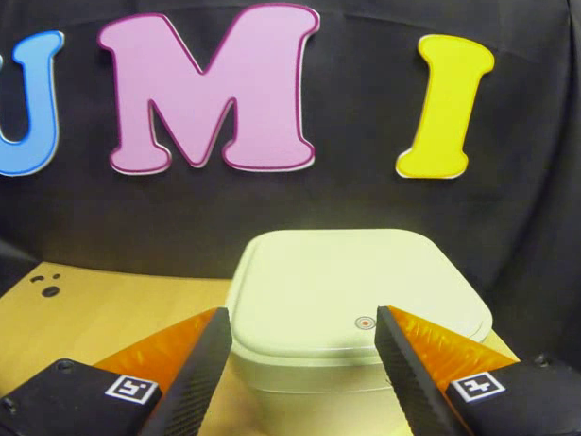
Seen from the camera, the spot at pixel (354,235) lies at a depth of 12.8 in.
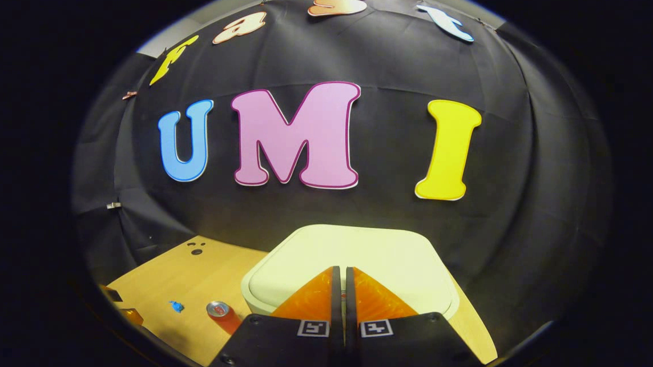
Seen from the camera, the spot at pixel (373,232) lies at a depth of 10.6 in.
